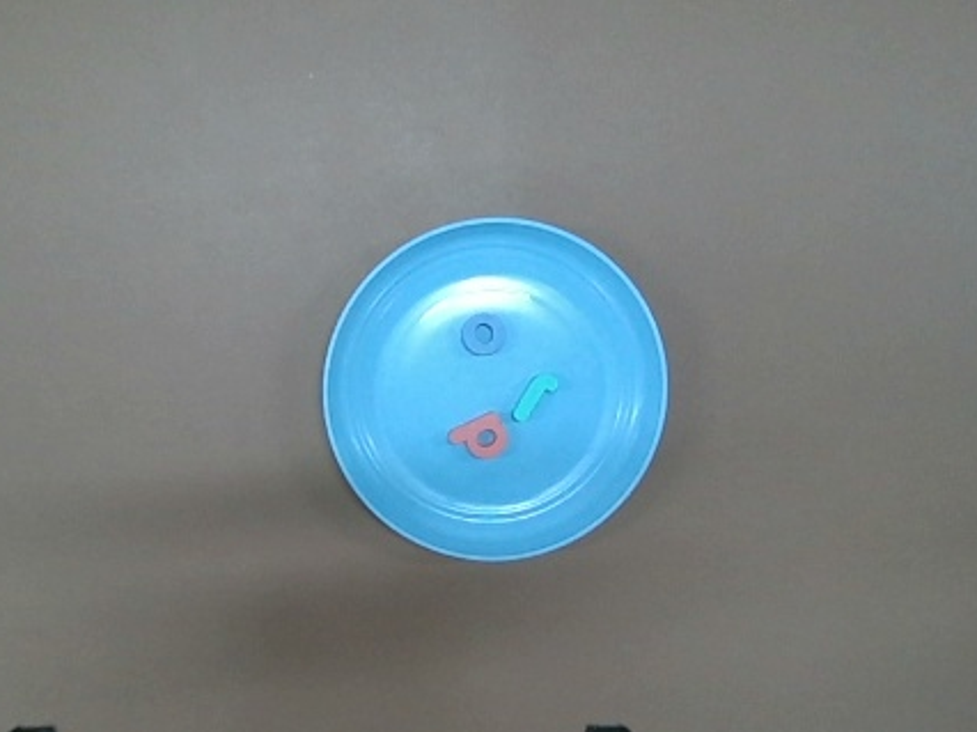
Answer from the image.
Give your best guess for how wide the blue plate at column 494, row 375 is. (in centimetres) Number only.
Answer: 19.7
